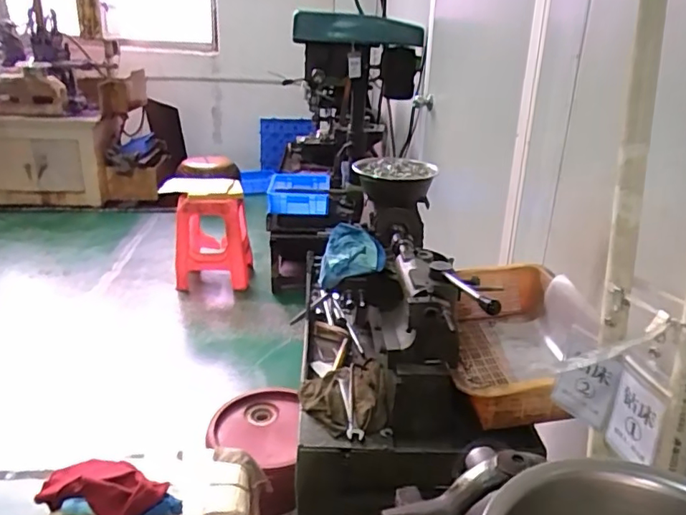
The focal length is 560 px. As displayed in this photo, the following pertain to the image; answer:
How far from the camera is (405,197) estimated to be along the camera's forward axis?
1.11 meters

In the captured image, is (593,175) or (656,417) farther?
(593,175)

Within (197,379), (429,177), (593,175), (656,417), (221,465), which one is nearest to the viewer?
(656,417)

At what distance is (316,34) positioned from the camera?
240.2 centimetres

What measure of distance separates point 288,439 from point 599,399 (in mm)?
953

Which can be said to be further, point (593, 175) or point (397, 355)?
point (593, 175)

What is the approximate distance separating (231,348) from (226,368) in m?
0.11

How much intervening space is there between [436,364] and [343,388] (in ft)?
0.54

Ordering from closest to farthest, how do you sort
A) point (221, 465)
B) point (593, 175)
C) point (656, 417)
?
point (656, 417), point (221, 465), point (593, 175)

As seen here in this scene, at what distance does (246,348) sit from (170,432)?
0.55 metres

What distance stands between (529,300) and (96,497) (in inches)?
34.38

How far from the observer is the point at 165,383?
279.2 cm

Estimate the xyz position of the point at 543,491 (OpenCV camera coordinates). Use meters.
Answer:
(0.131, 0.152, 0.361)

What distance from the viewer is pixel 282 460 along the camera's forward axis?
128.7 centimetres

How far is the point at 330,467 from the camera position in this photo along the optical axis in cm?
83.7

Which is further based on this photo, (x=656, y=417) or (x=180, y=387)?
(x=180, y=387)

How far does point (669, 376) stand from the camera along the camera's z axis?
19.25 inches

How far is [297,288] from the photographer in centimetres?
297.8

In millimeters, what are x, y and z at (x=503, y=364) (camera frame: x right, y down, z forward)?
(305, 203, 1055)

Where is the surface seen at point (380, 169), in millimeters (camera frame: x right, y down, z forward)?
(77, -177, 1124)

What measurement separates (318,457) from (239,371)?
1.70 meters

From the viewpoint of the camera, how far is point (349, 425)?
848 millimetres

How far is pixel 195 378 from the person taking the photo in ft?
8.84
